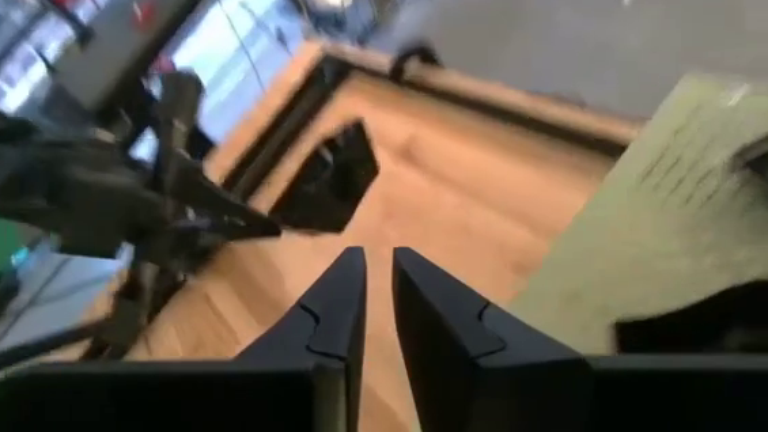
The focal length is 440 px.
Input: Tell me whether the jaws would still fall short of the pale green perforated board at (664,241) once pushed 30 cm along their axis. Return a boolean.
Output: false
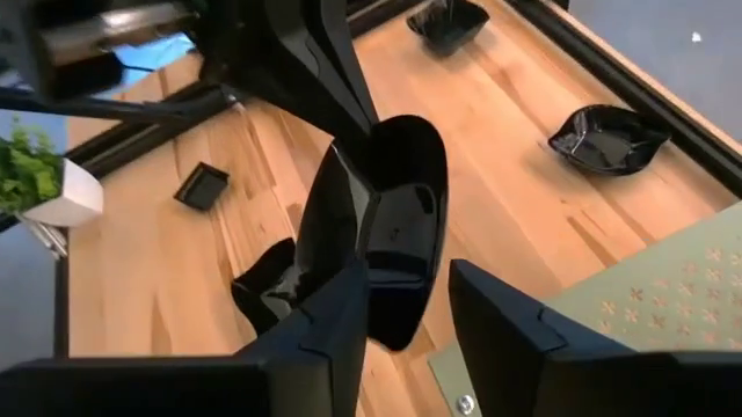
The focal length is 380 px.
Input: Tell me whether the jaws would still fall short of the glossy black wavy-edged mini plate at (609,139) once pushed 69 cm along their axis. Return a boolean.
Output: false
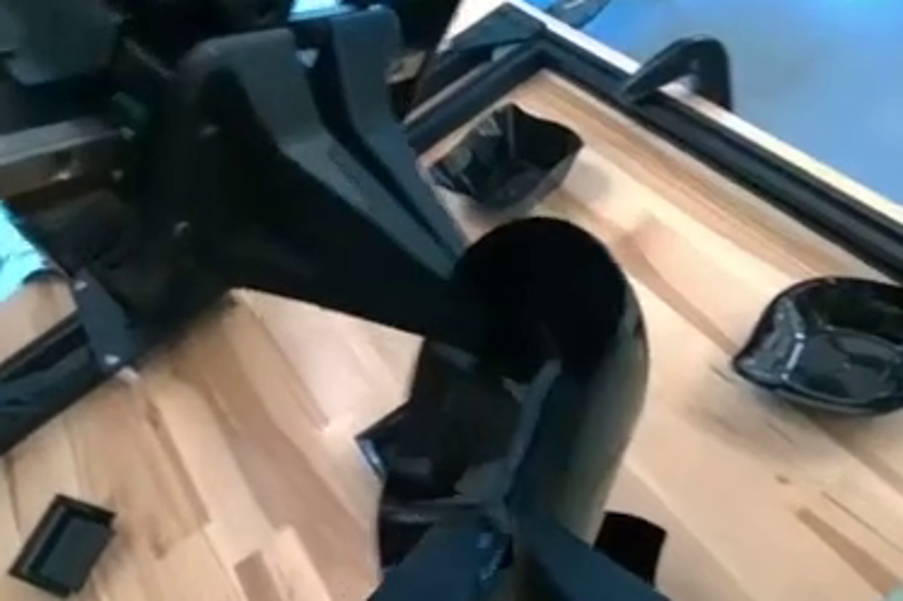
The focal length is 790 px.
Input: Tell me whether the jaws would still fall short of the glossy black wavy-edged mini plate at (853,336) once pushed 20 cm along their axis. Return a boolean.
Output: true
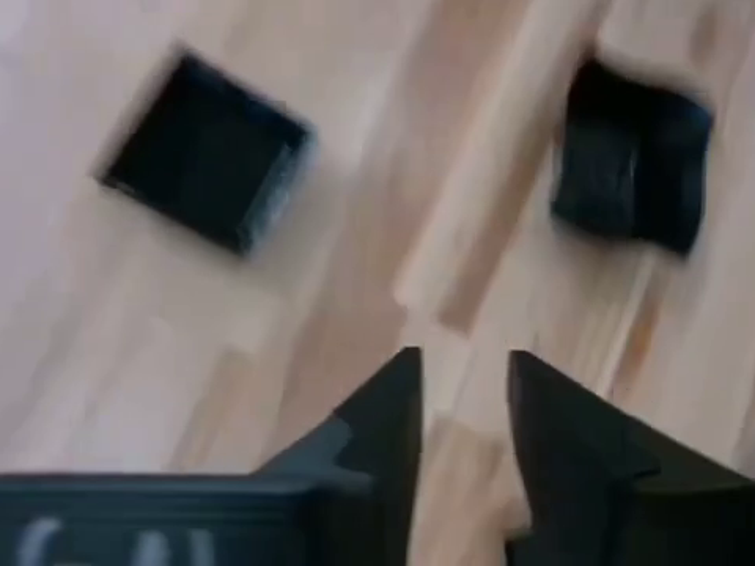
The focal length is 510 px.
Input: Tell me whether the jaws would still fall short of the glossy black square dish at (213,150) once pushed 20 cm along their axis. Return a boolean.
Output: false
